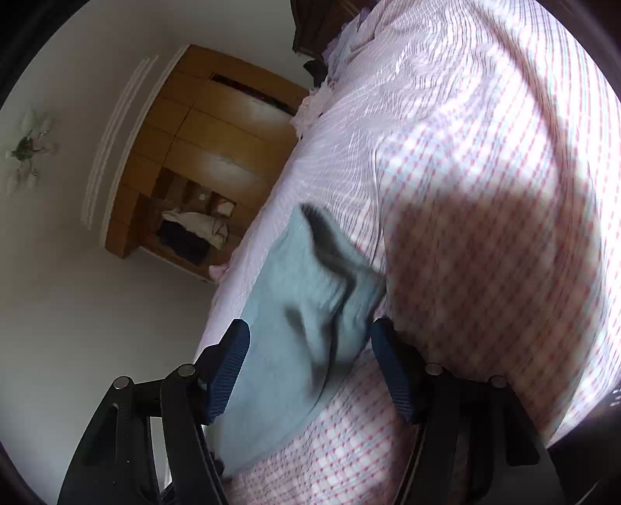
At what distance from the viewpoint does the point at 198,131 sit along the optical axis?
2431 mm

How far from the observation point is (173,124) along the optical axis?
2327mm

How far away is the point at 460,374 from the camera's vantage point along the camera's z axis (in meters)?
0.07

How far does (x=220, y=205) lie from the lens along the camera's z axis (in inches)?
118.73

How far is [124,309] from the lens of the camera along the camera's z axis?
7.141ft

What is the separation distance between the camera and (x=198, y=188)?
315.5cm

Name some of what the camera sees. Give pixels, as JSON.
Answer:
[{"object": "cloth", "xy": [322, 280]}, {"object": "checked sheet", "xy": [485, 233]}]

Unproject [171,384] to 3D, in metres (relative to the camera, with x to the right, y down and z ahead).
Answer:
(-0.047, 0.042, 0.063)

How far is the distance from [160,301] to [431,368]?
3409 millimetres

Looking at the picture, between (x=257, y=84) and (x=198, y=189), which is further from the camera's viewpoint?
(x=198, y=189)

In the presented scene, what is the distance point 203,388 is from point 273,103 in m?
3.06

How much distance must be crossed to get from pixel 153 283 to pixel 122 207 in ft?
4.05

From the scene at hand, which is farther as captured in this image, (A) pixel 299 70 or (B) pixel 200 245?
(B) pixel 200 245

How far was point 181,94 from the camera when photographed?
7.142 ft

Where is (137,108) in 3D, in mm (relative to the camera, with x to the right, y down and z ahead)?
(-2315, -2026, 2050)

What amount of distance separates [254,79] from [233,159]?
107.9 centimetres

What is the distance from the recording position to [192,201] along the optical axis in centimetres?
322.6

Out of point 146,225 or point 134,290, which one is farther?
point 146,225
